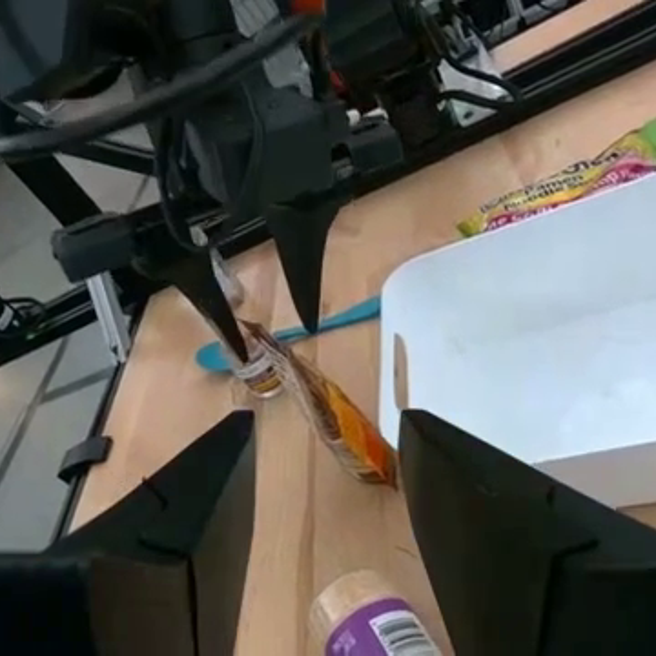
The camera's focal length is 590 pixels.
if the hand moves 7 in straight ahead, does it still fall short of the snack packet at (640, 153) yes
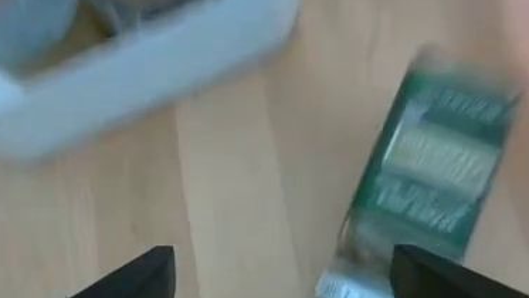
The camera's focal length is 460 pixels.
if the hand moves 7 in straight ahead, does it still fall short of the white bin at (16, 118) no
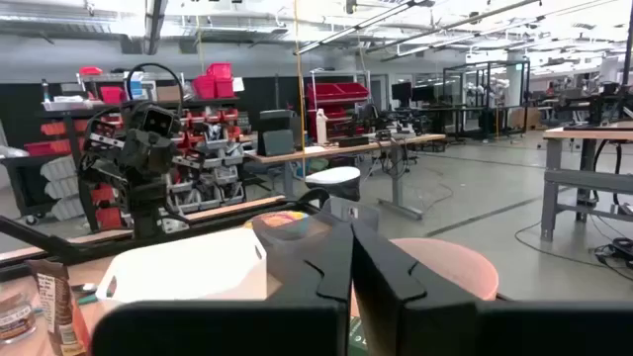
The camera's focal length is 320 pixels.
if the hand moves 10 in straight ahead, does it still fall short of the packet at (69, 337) no
